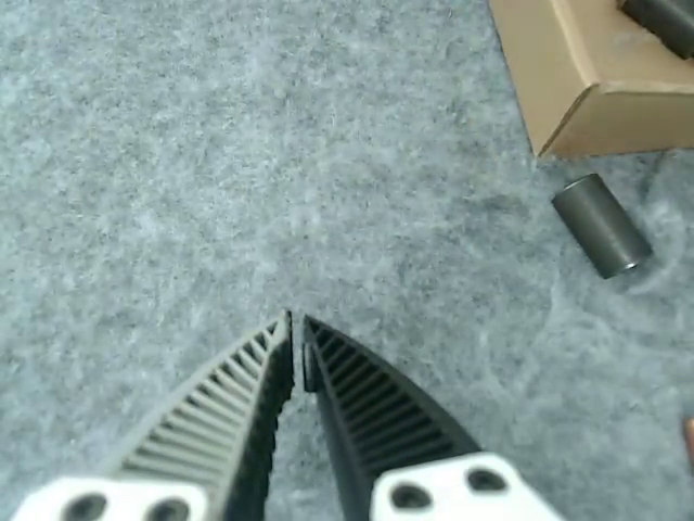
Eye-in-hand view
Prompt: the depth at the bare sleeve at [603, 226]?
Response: Estimated at 15.7 centimeters.

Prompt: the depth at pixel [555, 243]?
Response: Estimated at 16.1 centimeters.

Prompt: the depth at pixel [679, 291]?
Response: Estimated at 15.6 centimeters.

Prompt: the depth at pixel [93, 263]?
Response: Estimated at 16.4 centimeters.

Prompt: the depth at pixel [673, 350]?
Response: Estimated at 15.0 centimeters.

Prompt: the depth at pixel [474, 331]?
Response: Estimated at 15.3 centimeters.

